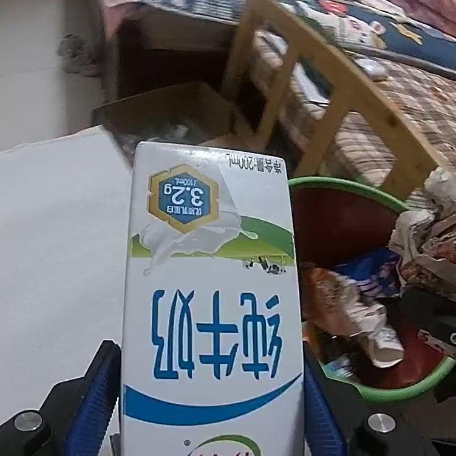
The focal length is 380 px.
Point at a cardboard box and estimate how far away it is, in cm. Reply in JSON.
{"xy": [210, 407], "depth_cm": 9.3}
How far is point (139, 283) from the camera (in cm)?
10.1
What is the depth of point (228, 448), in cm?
9.1
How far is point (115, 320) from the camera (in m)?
0.284
